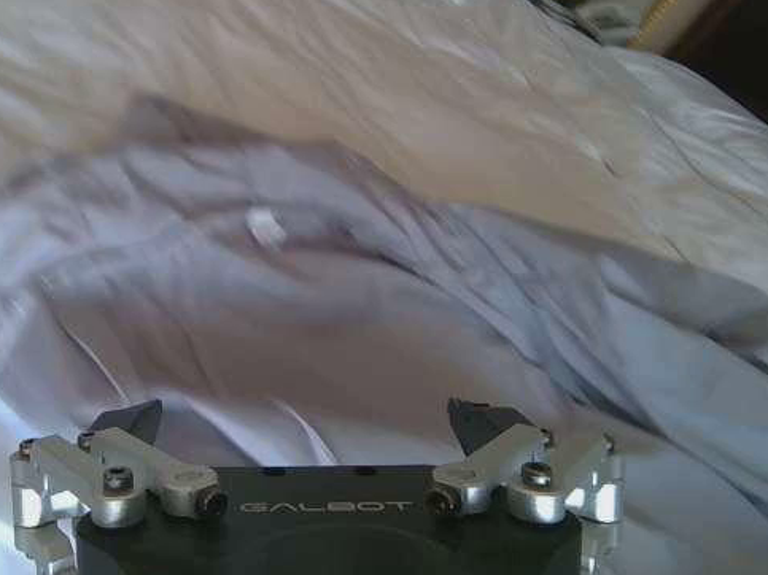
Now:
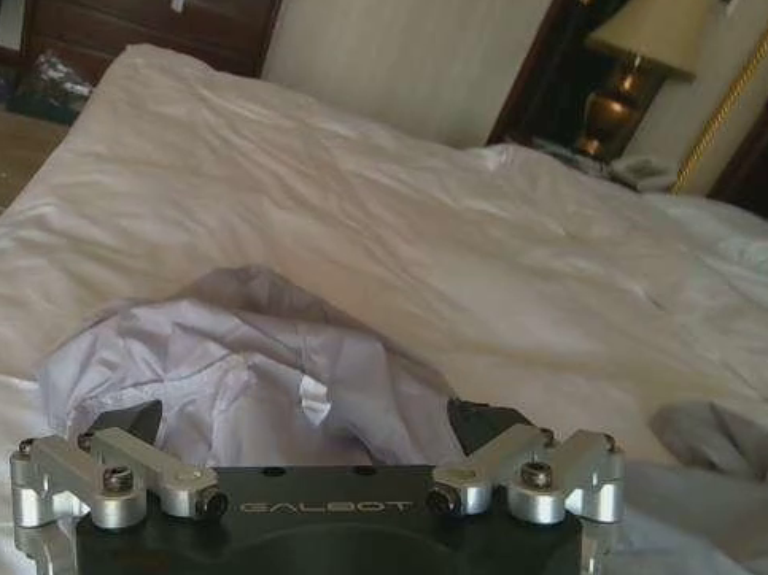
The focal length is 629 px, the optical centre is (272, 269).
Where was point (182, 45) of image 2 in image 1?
out of view
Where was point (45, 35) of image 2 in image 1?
out of view
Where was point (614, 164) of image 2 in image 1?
[578, 10]
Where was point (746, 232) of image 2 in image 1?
[697, 97]
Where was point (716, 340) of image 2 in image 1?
[663, 213]
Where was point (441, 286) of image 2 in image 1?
[403, 139]
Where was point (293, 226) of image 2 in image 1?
[244, 55]
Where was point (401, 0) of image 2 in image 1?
out of view
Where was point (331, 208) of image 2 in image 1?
[288, 36]
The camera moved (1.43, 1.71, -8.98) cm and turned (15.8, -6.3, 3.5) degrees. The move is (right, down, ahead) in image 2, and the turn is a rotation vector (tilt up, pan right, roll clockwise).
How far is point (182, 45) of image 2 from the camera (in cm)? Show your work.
In image 1: out of view, so can't triangulate
Estimated depth ≈ 309.3 cm
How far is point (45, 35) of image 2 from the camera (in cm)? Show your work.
In image 1: out of view, so can't triangulate
Estimated depth ≈ 301.8 cm
